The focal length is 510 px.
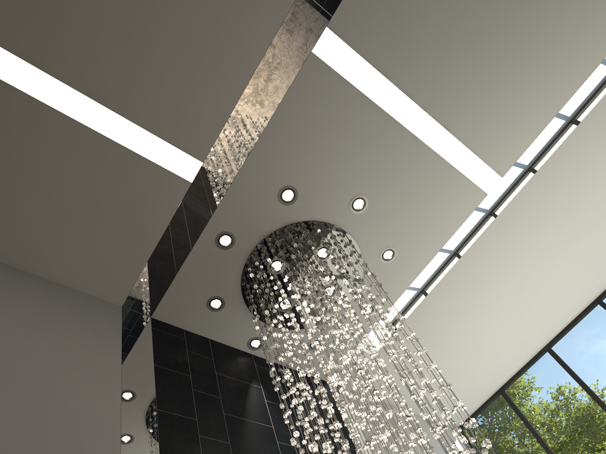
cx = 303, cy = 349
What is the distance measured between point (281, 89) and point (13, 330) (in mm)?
2811

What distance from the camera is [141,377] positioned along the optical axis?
14.2 feet

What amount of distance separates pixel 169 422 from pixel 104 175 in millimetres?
2079

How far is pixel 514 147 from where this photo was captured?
4.94 metres

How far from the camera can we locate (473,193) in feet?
16.9

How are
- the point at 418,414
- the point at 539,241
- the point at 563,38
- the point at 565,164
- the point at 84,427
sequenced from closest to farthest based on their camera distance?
the point at 84,427, the point at 563,38, the point at 565,164, the point at 539,241, the point at 418,414

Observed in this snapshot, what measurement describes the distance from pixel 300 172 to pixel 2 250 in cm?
264

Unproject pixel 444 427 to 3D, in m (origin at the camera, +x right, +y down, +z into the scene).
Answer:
(0.88, 0.49, 3.18)

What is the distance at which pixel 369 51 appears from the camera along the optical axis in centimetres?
406

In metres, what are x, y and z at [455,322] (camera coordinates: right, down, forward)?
(1.88, -0.33, 6.29)

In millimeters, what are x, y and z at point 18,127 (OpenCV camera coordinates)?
(-2106, -1643, 3771)

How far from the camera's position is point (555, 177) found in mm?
5287

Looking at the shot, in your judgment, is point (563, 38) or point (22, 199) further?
point (563, 38)

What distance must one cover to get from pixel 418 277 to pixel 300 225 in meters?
1.57

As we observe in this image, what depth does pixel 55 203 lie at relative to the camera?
418cm

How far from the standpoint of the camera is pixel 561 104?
4.79m

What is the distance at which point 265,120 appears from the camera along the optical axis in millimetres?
4188

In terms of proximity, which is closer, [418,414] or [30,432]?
[30,432]

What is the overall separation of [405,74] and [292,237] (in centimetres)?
169

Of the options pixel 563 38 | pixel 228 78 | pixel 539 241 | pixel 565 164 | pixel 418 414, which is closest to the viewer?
pixel 228 78

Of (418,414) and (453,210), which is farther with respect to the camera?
(418,414)

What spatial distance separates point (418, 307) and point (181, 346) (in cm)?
276

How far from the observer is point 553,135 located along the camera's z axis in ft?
16.3
